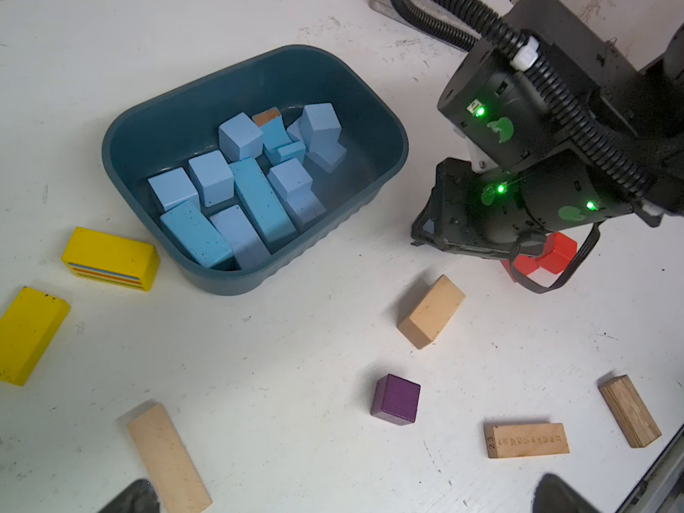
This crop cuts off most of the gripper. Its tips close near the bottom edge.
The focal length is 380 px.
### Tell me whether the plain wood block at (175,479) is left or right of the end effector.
left

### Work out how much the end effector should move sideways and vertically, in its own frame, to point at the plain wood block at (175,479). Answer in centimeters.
left by 11.6 cm, down by 14.1 cm

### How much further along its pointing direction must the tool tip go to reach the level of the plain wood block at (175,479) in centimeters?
11.0 cm

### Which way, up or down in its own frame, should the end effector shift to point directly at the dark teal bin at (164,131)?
up

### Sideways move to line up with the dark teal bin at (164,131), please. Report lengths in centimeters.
left by 16.0 cm

